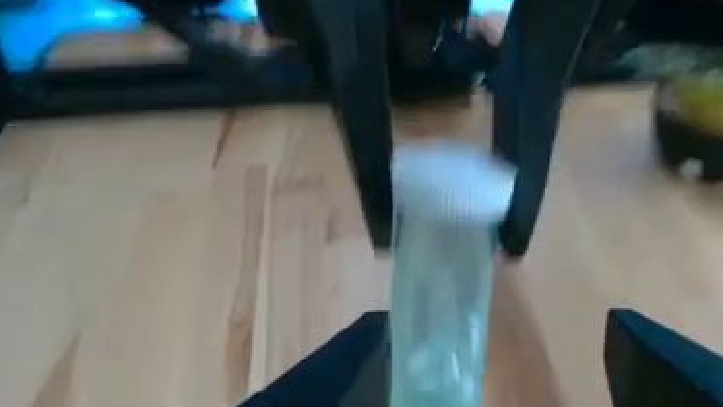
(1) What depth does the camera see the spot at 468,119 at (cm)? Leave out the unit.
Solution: 56.1
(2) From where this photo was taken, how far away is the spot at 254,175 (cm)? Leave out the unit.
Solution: 51.9
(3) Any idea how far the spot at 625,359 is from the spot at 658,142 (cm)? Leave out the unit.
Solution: 44.8
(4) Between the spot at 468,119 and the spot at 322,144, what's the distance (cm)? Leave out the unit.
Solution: 13.1
